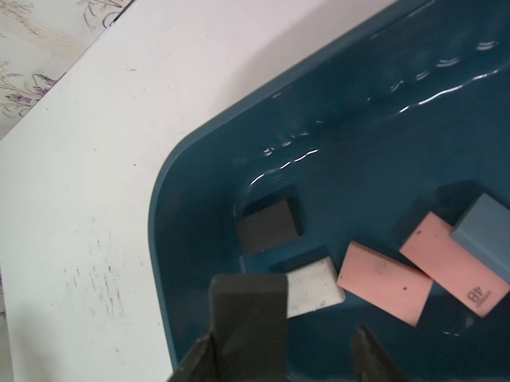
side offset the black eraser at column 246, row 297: 13 millimeters left
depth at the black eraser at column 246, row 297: 81 millimeters
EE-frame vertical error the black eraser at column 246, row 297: 24 millimeters up
